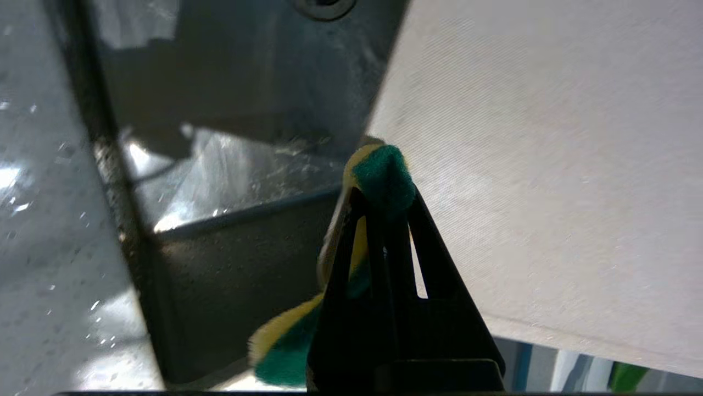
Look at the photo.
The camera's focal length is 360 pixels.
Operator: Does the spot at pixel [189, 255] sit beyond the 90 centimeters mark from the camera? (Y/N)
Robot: N.
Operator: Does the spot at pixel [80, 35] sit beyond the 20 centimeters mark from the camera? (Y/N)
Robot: Y.
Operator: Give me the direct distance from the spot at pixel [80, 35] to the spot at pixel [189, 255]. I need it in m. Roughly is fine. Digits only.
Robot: 0.22
